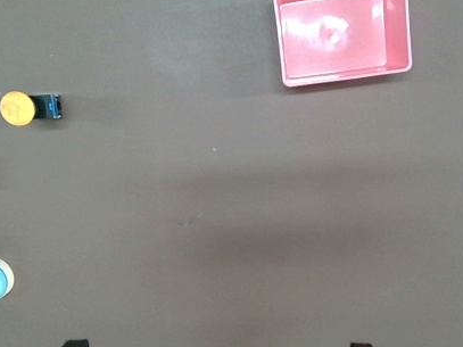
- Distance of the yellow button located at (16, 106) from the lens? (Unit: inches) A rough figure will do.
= 20
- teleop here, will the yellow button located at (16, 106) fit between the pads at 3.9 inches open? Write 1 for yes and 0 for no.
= 1
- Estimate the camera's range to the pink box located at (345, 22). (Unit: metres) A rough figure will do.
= 0.54
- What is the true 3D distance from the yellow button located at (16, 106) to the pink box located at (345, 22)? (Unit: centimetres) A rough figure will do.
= 40
